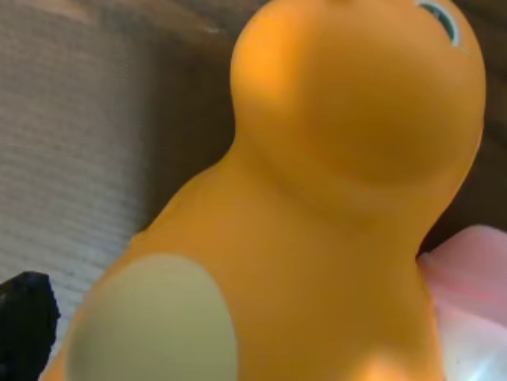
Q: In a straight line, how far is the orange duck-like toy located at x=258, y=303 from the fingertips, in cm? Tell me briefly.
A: The separation between the fingertips and the orange duck-like toy located at x=258, y=303 measures 0.4 cm.
